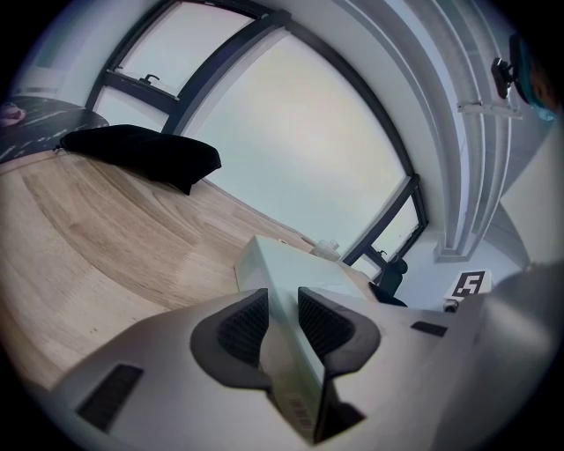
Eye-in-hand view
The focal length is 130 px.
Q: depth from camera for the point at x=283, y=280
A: 0.137 metres
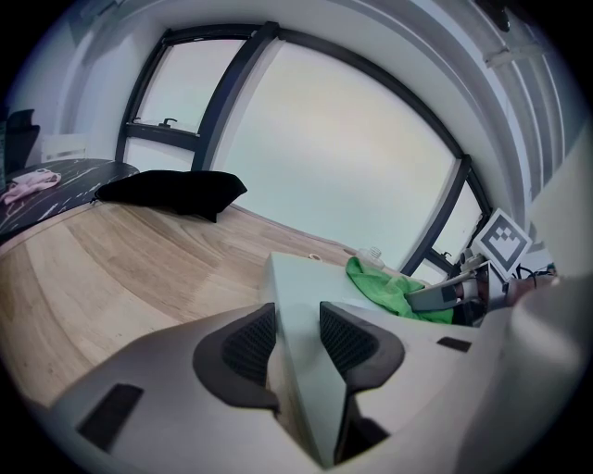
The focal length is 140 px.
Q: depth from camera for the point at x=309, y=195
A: 0.791 metres
